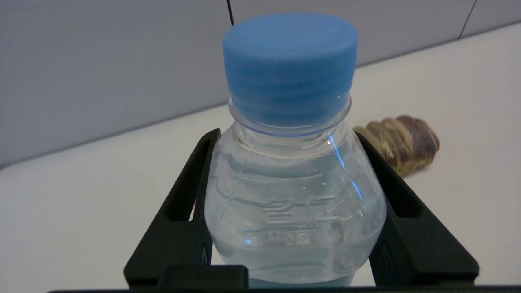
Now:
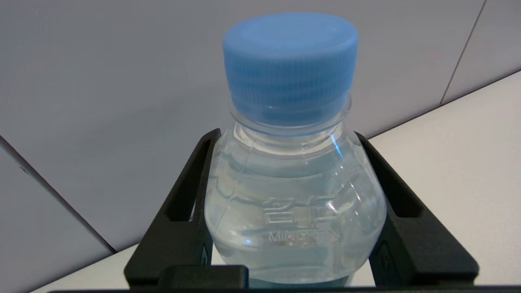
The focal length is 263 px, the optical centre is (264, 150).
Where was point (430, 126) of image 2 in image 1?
[444, 52]
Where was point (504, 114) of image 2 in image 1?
[504, 46]
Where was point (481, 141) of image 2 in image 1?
[477, 61]
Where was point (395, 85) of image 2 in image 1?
[419, 17]
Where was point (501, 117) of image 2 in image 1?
[501, 48]
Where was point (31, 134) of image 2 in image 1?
[240, 17]
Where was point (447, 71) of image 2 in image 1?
[462, 11]
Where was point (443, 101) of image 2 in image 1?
[462, 35]
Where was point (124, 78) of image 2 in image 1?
out of view
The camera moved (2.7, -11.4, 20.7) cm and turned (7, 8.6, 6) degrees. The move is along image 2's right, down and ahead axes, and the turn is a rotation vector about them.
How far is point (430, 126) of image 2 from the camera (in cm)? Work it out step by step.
Match in image 1: (444, 52)
Lens distortion: small
Without the rotation = (444, 52) rotated by (-7, -8.6, -6) degrees = (378, 79)
Shift in x = 378 - 430 = -52 px
Pixels from centre = 378 - 264 = 114 px
Depth = (focal length · move right - pixels from centre · move ahead) / shift = (263 · 2.7 - 114 · 20.7) / (-52) = (710.1 - 2359.8) / (-52) = -1649.7 / (-52) = 31.7 cm
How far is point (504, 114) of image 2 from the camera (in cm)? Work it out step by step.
Match in image 1: (504, 46)
Lens distortion: small
Without the rotation = (504, 46) rotated by (-7, -8.6, -6) degrees = (424, 72)
Shift in x = 424 - 504 = -80 px
Pixels from centre = 424 - 264 = 160 px
Depth = (focal length · move right - pixels from centre · move ahead) / shift = (263 · 2.7 - 160 · 20.7) / (-80) = (710.1 - 3312) / (-80) = -2601.9 / (-80) = 32.5 cm
